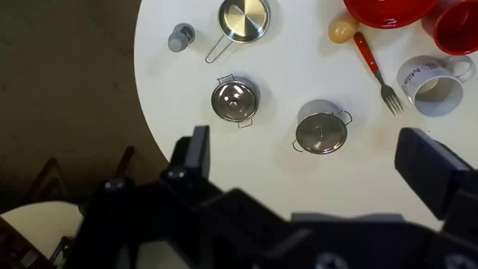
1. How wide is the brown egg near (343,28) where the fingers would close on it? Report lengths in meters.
0.054 meters.
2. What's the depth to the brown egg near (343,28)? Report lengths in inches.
23.2 inches.
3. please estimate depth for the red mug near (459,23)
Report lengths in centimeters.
58.7 centimeters.
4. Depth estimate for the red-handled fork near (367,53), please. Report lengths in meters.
0.624 meters.
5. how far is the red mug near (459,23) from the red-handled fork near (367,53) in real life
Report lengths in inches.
6.1 inches.
